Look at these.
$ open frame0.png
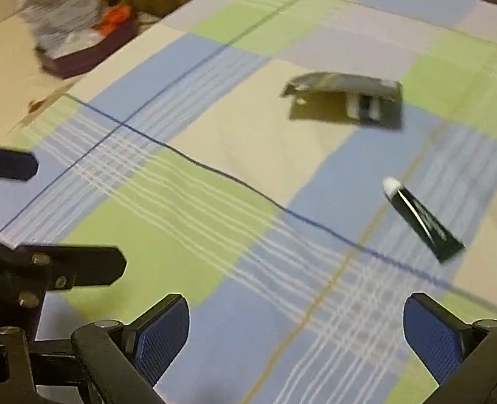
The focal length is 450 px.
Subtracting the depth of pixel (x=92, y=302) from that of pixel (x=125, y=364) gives -10.1 in.
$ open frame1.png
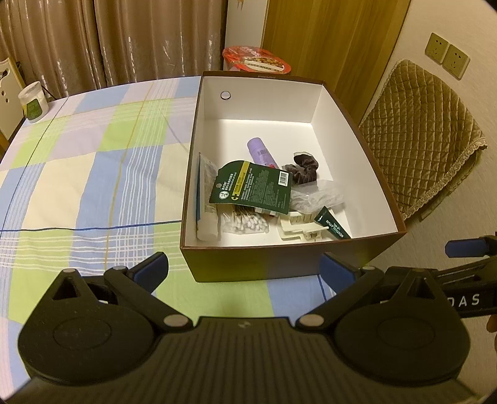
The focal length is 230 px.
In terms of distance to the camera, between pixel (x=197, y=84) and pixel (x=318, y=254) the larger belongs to pixel (x=197, y=84).
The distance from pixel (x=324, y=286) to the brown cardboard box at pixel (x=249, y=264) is 5.3 in.
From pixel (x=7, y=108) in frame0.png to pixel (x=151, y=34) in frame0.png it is 28.2 in.
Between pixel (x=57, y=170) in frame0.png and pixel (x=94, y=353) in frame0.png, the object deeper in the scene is pixel (x=57, y=170) in frame0.png.
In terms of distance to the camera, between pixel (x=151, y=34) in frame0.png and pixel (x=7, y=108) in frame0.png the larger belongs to pixel (x=7, y=108) in frame0.png.
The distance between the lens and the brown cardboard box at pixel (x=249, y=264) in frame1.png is 9.1 in.
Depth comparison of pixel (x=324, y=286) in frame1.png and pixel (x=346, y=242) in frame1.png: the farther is pixel (x=324, y=286) in frame1.png.
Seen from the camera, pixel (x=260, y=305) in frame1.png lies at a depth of 10.8 in.
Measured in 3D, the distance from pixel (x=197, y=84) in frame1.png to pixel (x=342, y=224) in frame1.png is 19.7 in.
